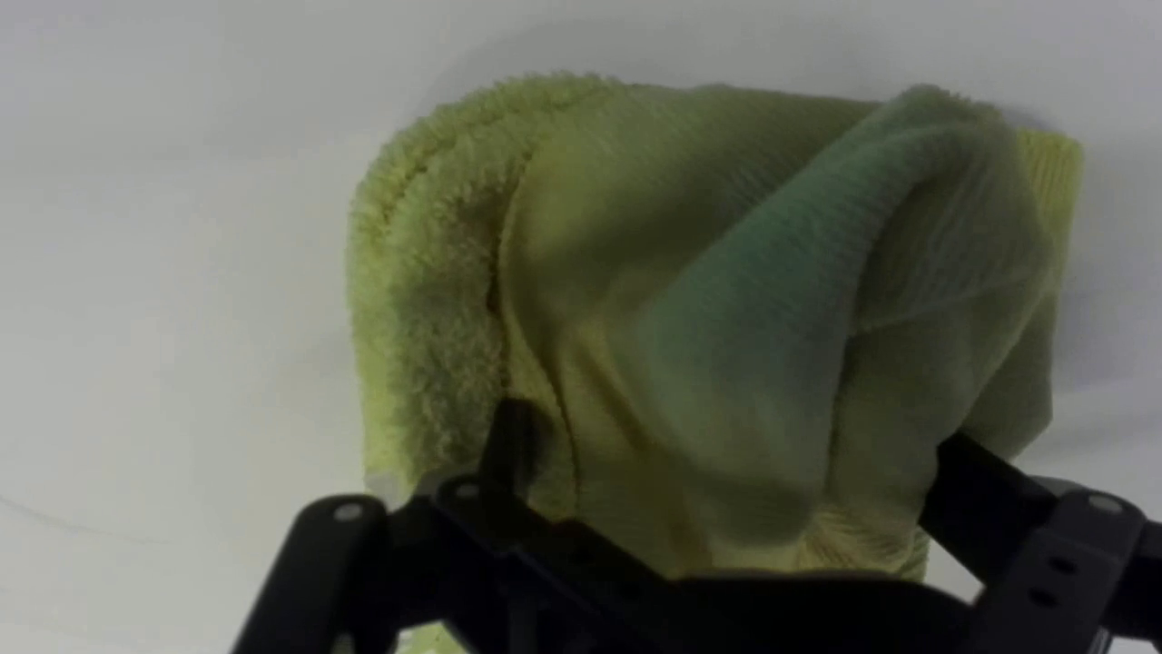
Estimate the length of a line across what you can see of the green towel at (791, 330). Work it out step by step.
Actual span ~ 15.8 cm
Edges: (351, 316), (1052, 339)
Apparent span = sqrt((1052 - 351)**2 + (339 - 316)**2) = 701 px
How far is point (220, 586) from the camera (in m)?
0.20
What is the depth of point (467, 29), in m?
0.16
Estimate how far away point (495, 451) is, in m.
0.13
